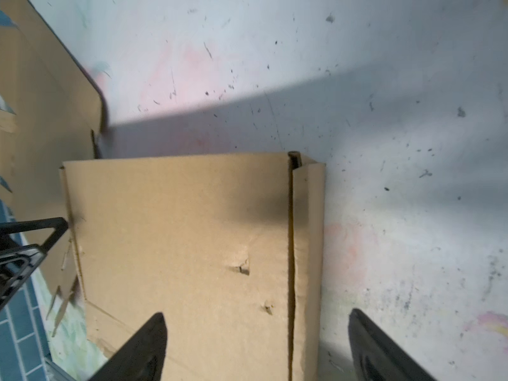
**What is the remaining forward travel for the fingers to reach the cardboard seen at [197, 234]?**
The cardboard seen at [197, 234] is 2.5 in ahead.

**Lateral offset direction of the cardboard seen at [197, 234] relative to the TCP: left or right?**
Hmm, left.

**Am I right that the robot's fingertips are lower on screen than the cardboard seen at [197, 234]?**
Yes.

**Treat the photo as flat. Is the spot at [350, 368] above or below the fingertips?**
In the photo, the spot at [350, 368] is below the fingertips.

